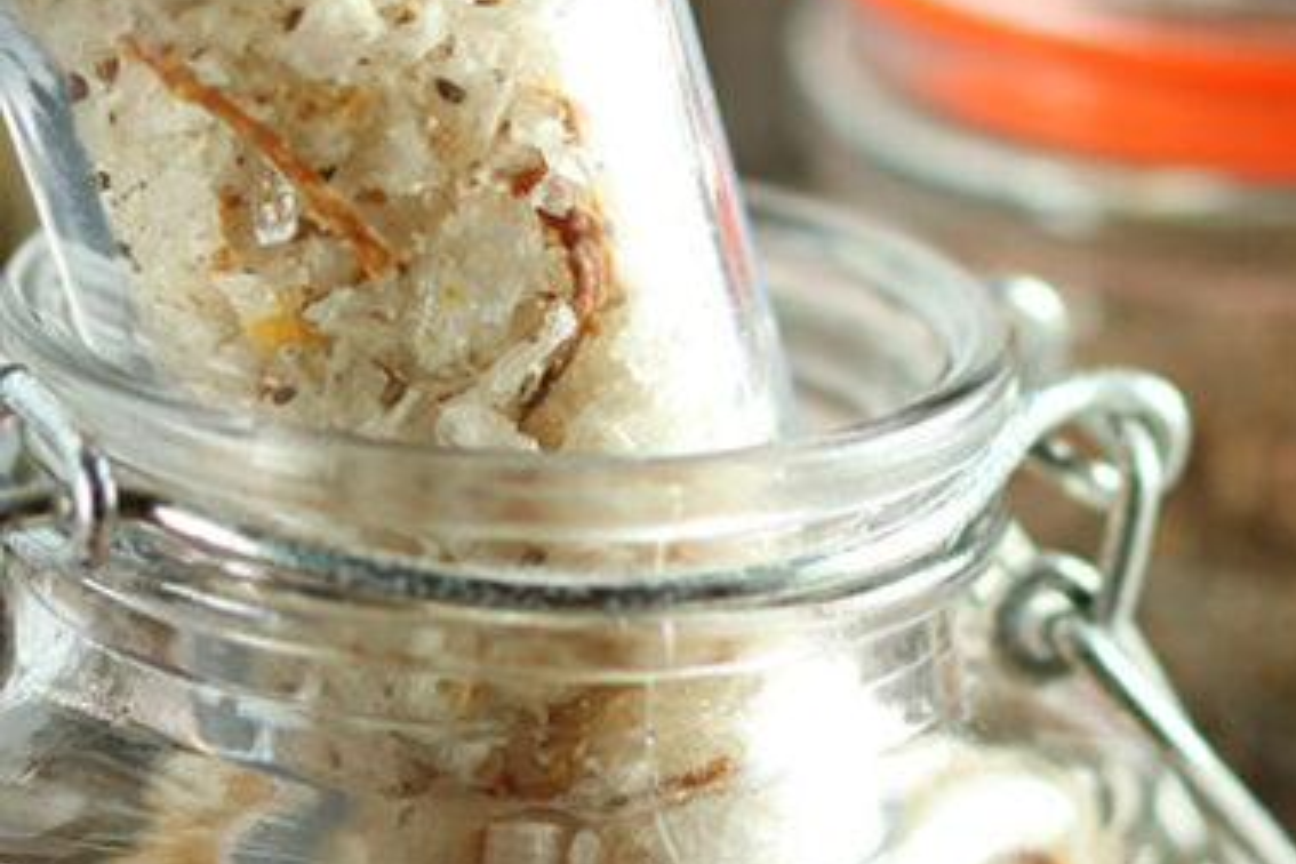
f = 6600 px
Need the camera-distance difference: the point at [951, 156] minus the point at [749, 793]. Approximately 0.056 m.
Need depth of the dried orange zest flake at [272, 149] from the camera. Approximately 0.252 m.
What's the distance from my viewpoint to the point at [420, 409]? Approximately 0.256 m.
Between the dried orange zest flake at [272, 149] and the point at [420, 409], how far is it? Approximately 0.012 m.
